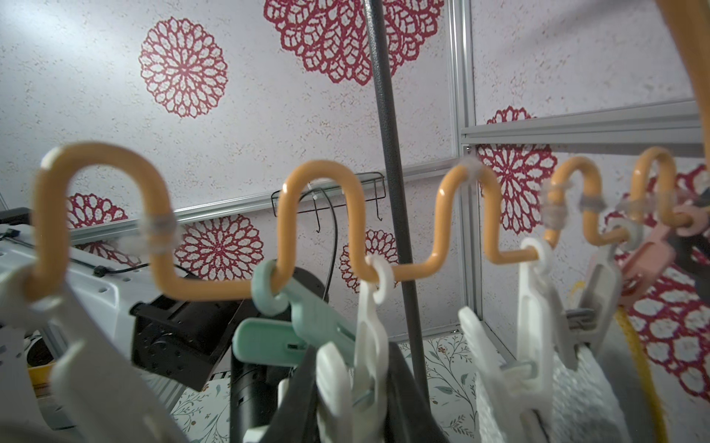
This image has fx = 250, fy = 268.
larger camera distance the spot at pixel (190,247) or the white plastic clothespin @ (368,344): The spot at pixel (190,247).
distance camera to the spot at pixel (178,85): 509 millimetres.
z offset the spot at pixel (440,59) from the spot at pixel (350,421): 460 millimetres.
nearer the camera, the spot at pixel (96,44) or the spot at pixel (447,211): The spot at pixel (447,211).
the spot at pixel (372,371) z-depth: 75 millimetres.
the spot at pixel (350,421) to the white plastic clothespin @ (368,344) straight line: 21 millimetres.
